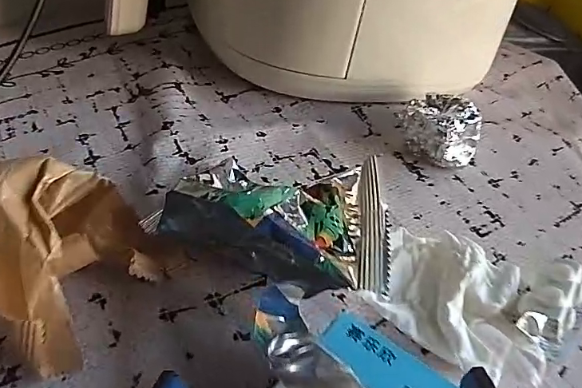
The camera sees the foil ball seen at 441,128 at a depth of 25 centimeters.
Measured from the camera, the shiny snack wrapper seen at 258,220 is 16 centimeters away.
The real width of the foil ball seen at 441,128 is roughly 4 centimeters.
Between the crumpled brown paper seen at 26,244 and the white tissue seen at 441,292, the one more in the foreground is the crumpled brown paper.
